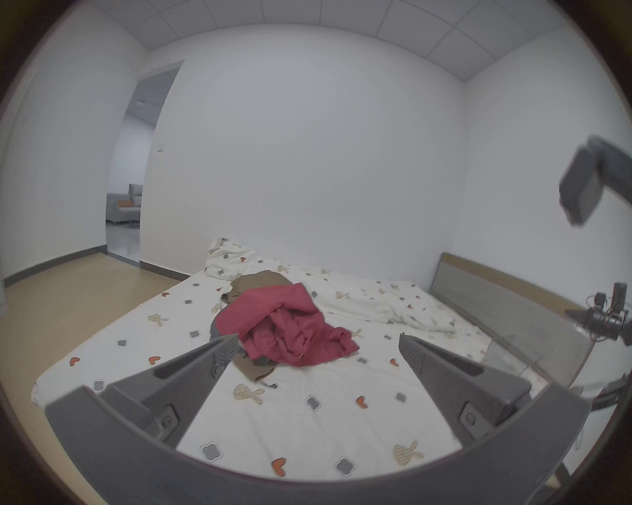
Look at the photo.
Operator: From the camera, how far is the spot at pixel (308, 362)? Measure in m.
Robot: 0.509 m, roughly.
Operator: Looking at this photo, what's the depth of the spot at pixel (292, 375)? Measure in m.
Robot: Somewhere near 0.449 m.
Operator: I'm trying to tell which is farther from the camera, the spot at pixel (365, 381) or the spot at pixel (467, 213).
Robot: I think the spot at pixel (467, 213).
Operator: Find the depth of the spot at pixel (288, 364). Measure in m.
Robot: Roughly 0.472 m.
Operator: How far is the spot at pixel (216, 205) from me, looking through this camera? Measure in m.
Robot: Approximately 1.240 m.
